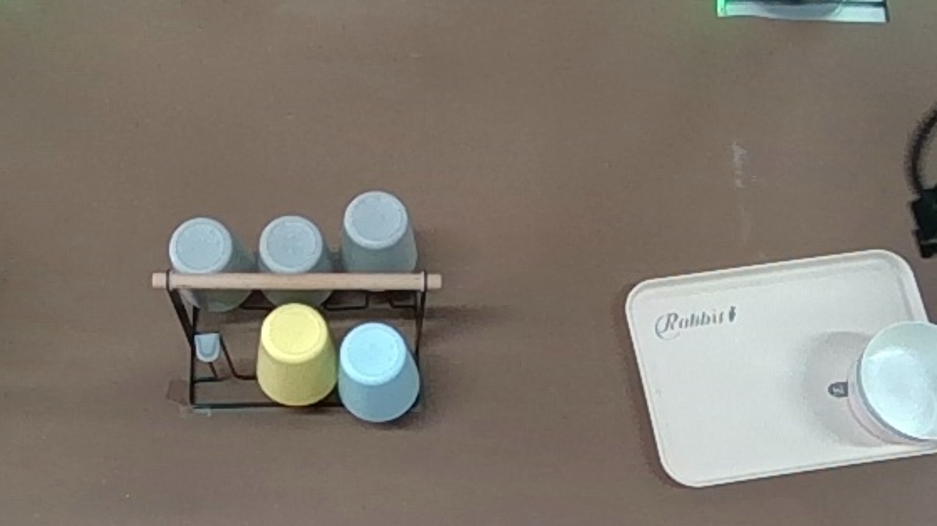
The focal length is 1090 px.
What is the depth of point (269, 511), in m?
1.072
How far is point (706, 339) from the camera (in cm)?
112.5
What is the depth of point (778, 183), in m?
1.182
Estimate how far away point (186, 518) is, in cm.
107.0
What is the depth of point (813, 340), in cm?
112.4
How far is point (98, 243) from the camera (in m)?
1.166
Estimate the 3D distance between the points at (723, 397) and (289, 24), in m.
0.626
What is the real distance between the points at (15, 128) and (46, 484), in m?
0.409
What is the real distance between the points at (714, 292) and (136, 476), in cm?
62.4
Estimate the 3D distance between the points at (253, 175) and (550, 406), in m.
0.405
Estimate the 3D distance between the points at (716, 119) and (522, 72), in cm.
22.1
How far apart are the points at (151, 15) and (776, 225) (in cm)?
73.5
